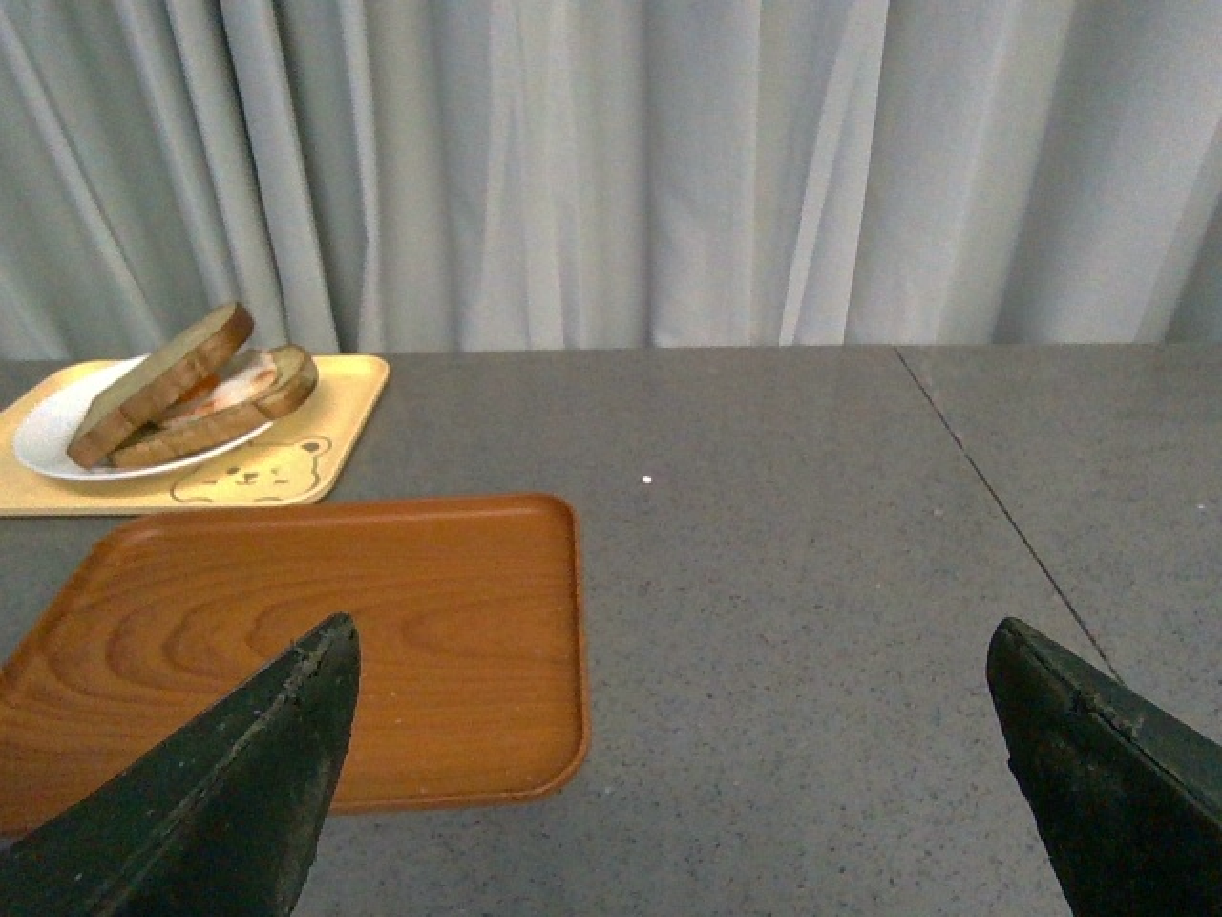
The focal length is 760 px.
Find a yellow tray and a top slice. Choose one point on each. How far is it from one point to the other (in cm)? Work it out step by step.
Yellow tray: pixel (287, 467), depth ≈ 57.2 cm
Top slice: pixel (176, 367), depth ≈ 52.7 cm
Offset in the image plane ≈ 9.1 cm
Depth offset = 57.2 − 52.7 = 4.5 cm
Distance = √(offset in the image plane² + depth offset²) = √(9.1² + 4.5²) = 10.2 cm
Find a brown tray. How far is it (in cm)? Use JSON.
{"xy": [461, 591], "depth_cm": 45.1}
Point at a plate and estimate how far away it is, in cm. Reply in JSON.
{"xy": [44, 434], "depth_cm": 59.0}
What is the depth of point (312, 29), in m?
0.584
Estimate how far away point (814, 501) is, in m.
0.524
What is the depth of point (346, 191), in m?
0.656
